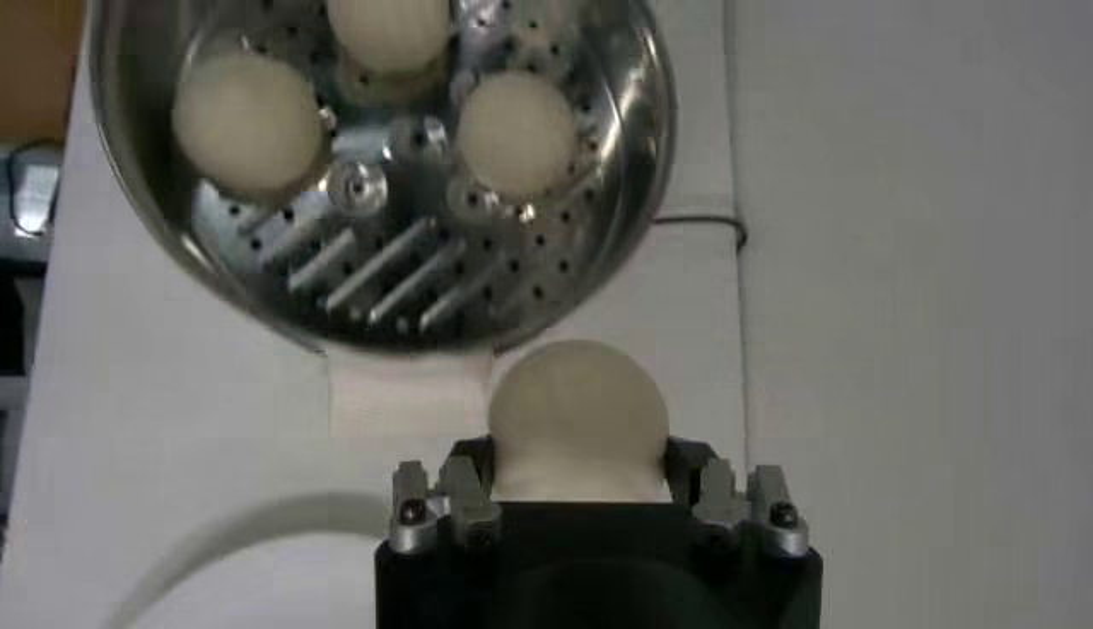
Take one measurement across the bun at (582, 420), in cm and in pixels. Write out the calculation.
Physical span: about 7.2 cm
Edges: (489, 420), (668, 420)
Span in the image = 668 - 489 = 179 px
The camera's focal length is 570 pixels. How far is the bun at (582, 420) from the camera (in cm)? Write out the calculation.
Depth = focal length * physical span / span in the image = 570 * 7.2 / 179 = 22.9 cm
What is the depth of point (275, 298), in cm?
31.9
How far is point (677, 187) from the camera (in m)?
0.564
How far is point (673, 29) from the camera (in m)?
0.592
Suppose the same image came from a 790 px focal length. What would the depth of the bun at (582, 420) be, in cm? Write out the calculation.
Depth = focal length * physical span / span in the image = 790 * 7.2 / 179 = 31.8 cm
